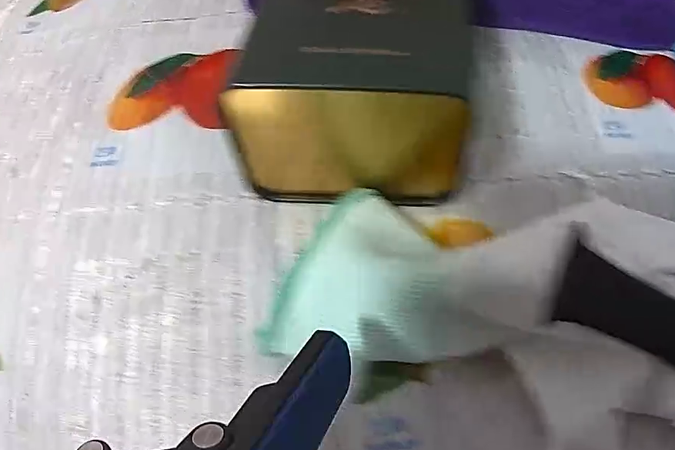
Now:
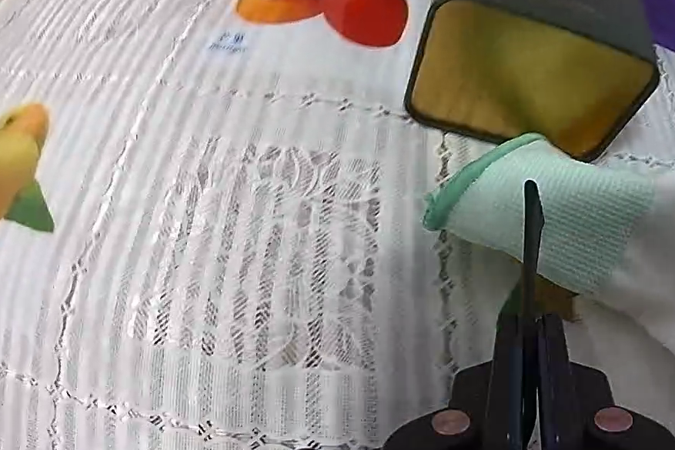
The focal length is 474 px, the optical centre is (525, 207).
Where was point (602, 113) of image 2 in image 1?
[437, 154]
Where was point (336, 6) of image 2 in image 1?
[190, 93]
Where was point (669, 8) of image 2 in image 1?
out of view
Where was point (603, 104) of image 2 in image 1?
[432, 146]
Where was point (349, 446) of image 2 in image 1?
out of view
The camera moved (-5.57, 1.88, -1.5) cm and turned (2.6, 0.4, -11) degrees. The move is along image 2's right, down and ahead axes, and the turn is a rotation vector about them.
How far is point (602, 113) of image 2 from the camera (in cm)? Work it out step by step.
Match in image 1: (437, 154)
Lens distortion: small
Without the rotation = (437, 154) rotated by (-2.6, -0.4, 11) degrees = (444, 159)
Shift in x = 444 - 602 = -158 px
Pixels from centre = 444 - 525 = -81 px
Depth = (focal length * move right - pixels from centre * move ahead) / shift = (474 * (-5.57) - (-81) * (-1.5)) / (-158) = (-2640.18 - 121.5) / (-158) = -2761.68 / (-158) = 17.5 cm
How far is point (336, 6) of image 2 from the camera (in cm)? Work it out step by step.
Match in image 1: (190, 93)
Lens distortion: too large to triangulate
Depth by eye: about 19.5 cm
